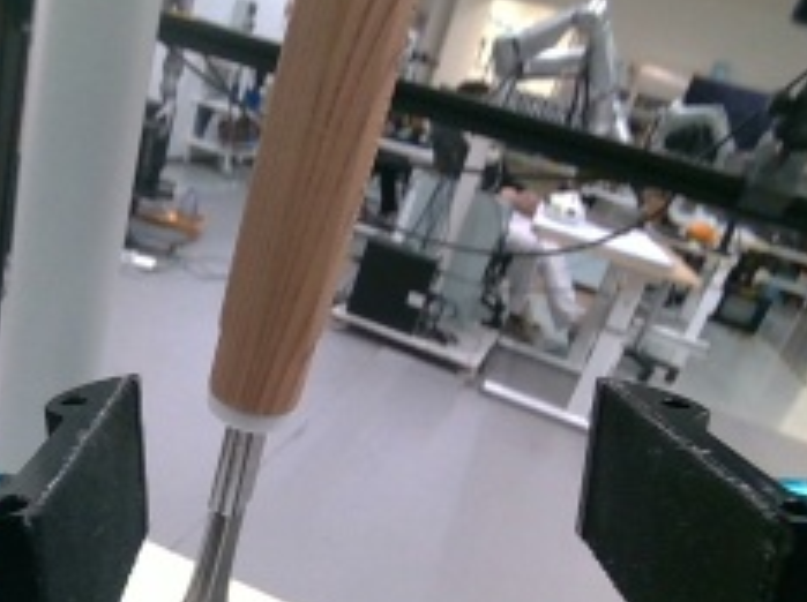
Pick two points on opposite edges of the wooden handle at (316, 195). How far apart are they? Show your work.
Actual span ≈ 1.7 cm
Edges: (255, 179), (359, 206)
Span in pixels = sqrt((359 - 255)^2 + (206 - 179)^2) = 107 px
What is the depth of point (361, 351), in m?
2.963
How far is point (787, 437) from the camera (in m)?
3.476
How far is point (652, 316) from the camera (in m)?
4.027
